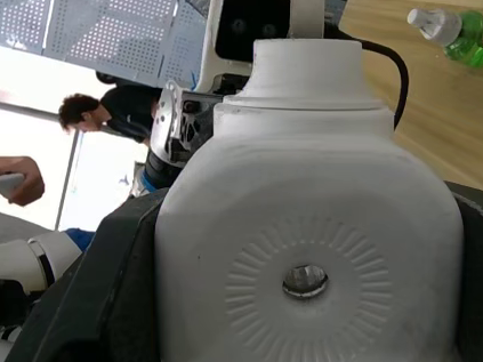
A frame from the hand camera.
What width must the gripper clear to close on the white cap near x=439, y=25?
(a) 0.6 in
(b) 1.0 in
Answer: b
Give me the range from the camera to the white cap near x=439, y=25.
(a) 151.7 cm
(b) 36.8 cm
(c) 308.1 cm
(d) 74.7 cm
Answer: b
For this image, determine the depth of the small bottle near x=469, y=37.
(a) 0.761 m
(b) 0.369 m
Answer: b
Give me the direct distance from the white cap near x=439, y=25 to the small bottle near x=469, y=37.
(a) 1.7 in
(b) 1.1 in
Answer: b
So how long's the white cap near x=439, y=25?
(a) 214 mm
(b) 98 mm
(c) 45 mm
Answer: c
